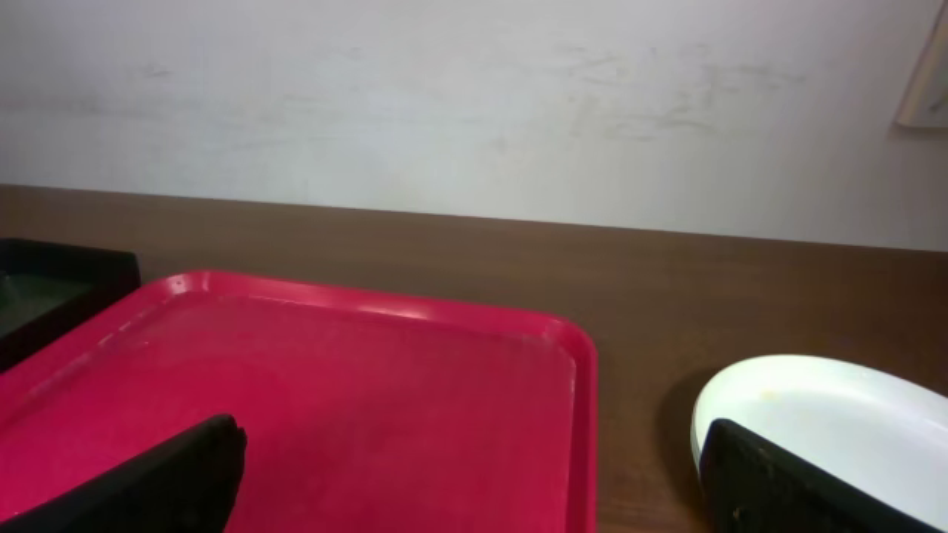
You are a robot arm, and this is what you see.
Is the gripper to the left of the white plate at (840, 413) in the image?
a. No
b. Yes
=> b
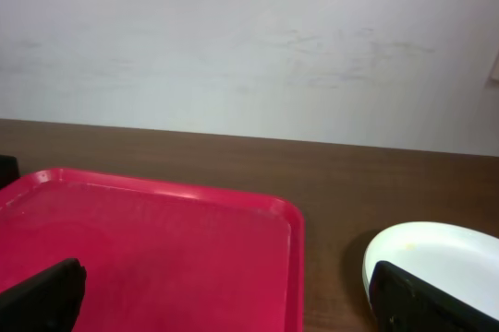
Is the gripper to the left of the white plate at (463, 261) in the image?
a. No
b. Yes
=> b
